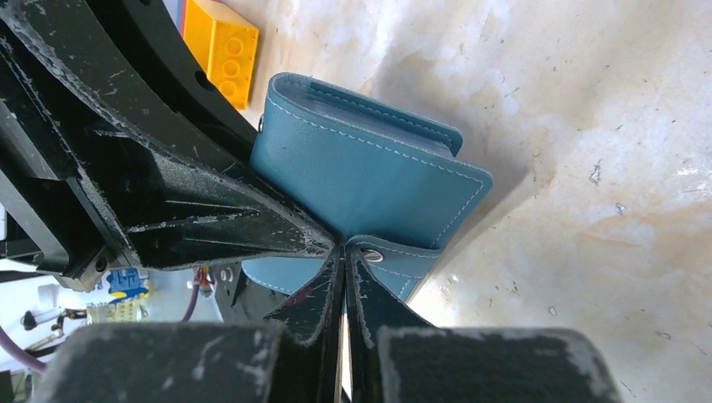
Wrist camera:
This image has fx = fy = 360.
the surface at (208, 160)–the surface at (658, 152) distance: 0.133 metres
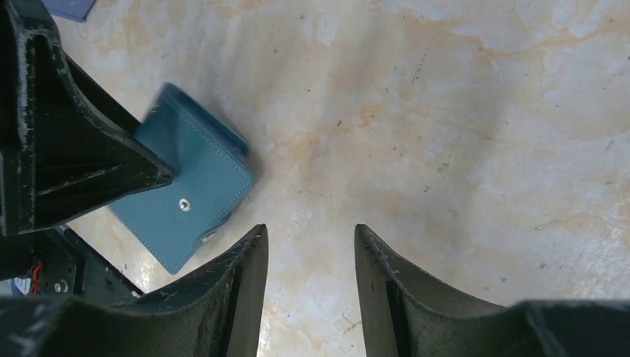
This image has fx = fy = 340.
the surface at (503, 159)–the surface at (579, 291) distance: 0.065 metres
